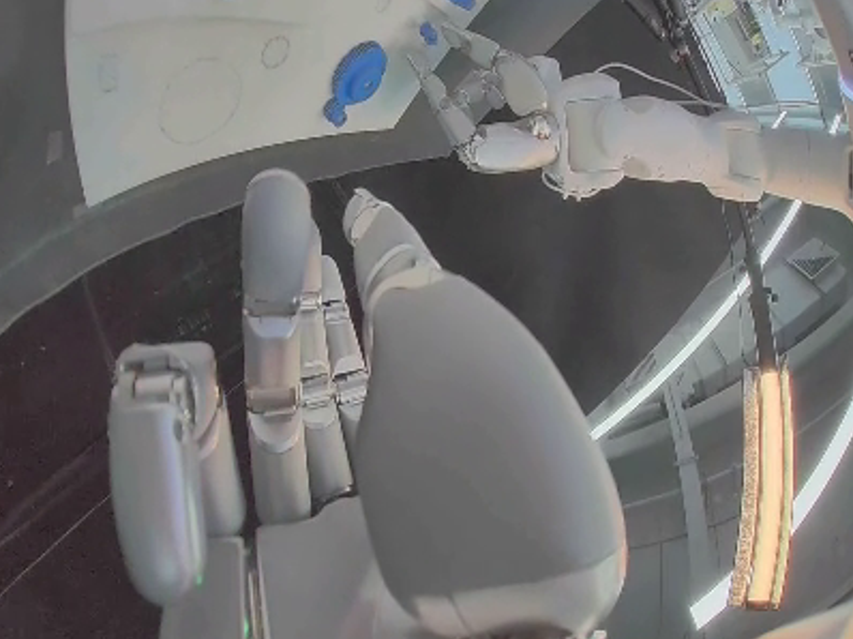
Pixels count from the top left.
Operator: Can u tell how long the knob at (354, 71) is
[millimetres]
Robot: 77 mm
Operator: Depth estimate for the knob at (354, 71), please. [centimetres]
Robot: 23.4 cm
